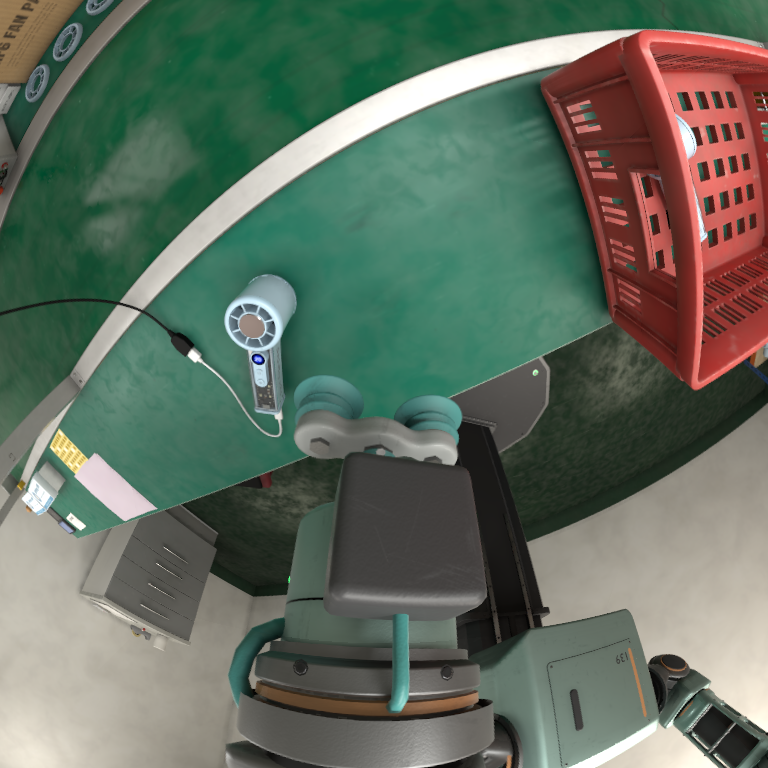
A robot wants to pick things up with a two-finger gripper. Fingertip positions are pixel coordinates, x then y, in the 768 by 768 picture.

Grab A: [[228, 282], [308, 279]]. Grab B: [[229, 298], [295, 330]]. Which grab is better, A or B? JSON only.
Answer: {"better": "B", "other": "slips"}

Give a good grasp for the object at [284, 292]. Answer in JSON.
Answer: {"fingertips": [[233, 287], [290, 338]]}

